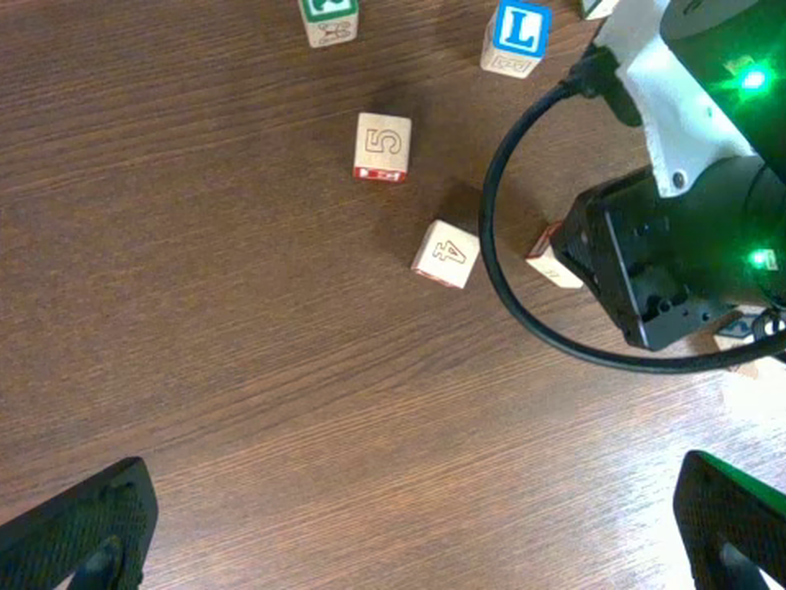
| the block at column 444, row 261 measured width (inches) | 1.3 |
